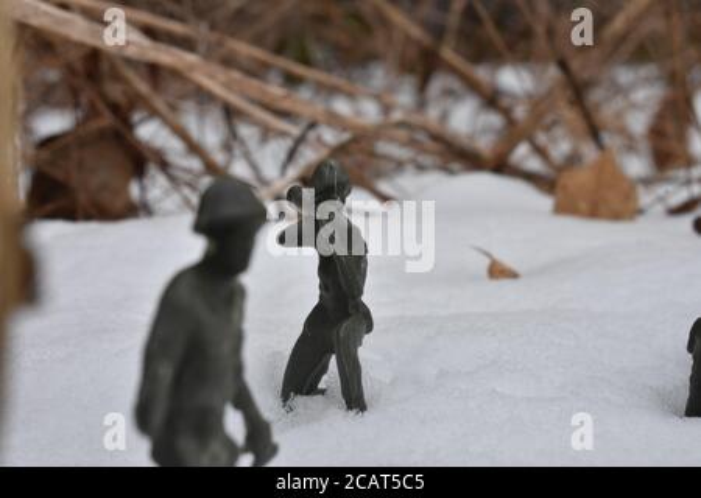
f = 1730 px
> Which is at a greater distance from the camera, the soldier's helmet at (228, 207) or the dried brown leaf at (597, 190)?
The dried brown leaf is more distant.
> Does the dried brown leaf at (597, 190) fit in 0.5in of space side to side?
No.
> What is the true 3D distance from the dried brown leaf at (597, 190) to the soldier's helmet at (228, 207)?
11.1in or so.
